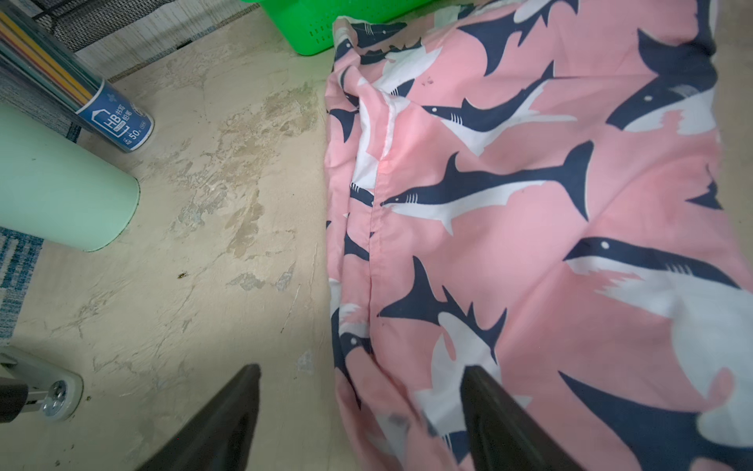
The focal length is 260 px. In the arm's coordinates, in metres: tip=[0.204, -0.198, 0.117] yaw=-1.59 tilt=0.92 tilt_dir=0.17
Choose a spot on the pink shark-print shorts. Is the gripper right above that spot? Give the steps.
Pink shark-print shorts: at (532, 246)
Spot straight below the gripper: (404, 368)
Error right in the image: about 0.087 m
Error up in the image: about 0.064 m
Image right, in the arm's axes = (cos(yaw), sin(yaw)) = (cos(-1.59), sin(-1.59)) = (-0.019, -1.000)
Image up, in the arm's axes = (-sin(yaw), cos(yaw)) = (1.000, -0.019)
Move = error right * image right + error up * image up = 0.087 * (-0.019, -1.000) + 0.064 * (1.000, -0.019) = (0.062, -0.088) m
Goal = tip + move = (0.204, -0.198) + (0.062, -0.088) = (0.266, -0.286) m
Distance to move = sqrt(0.062^2 + (-0.088)^2) = 0.108 m
Lined up (within 0.02 m)? 0.108 >= 0.02, so no
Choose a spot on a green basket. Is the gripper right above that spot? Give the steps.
Green basket: at (304, 18)
Spot straight below the gripper: (404, 368)
Error right in the image: about -0.086 m
Error up in the image: about 0.340 m
Image right, in the arm's axes = (cos(yaw), sin(yaw)) = (cos(-1.59), sin(-1.59)) = (-0.019, -1.000)
Image up, in the arm's axes = (-sin(yaw), cos(yaw)) = (1.000, -0.019)
Move = error right * image right + error up * image up = -0.086 * (-0.019, -1.000) + 0.340 * (1.000, -0.019) = (0.342, 0.080) m
Goal = tip + move = (0.204, -0.198) + (0.342, 0.080) = (0.546, -0.118) m
Distance to move = sqrt(0.342^2 + 0.080^2) = 0.351 m
Lined up (within 0.02 m)? 0.351 >= 0.02, so no
